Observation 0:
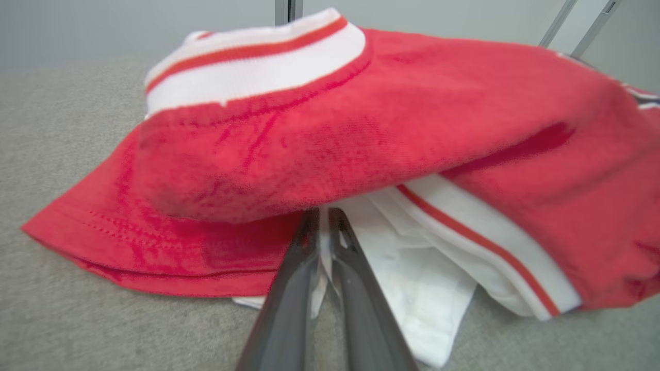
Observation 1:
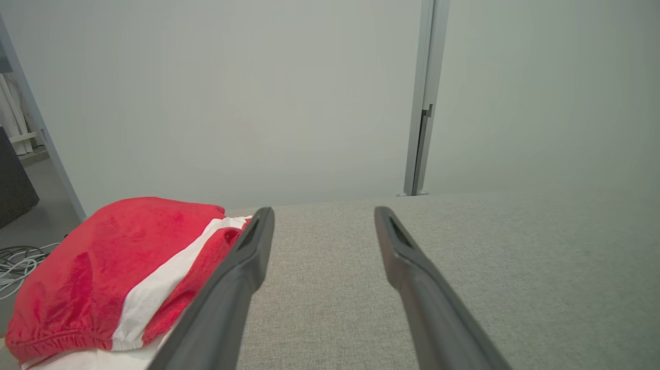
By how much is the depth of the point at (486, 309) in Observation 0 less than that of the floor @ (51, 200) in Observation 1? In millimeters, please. 1175 mm
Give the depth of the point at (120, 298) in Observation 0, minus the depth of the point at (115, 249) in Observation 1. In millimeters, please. -129 mm
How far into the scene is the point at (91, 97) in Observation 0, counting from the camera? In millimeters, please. 196 mm
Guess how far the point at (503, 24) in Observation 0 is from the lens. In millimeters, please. 836 mm
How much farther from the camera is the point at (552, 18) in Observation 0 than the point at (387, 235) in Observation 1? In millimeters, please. 826 mm
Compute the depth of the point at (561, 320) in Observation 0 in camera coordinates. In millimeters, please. 119 mm
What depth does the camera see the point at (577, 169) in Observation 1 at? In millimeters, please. 800 mm
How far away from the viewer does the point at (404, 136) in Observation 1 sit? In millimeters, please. 709 mm
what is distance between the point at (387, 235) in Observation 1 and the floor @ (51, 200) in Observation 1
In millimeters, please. 1926 mm
